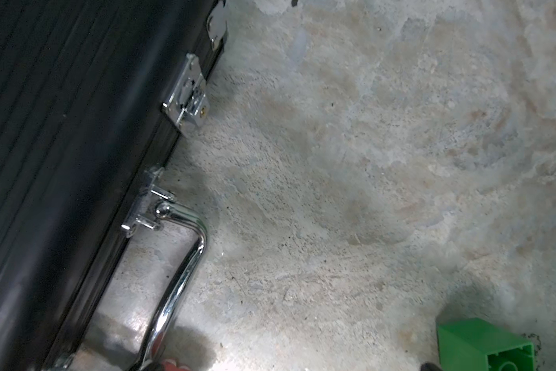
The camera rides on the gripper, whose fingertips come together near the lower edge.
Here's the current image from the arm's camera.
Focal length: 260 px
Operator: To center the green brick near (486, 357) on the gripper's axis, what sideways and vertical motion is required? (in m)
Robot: 0.109 metres to the right, then 0.043 metres down.
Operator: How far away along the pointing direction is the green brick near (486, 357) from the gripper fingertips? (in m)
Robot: 0.037 metres.
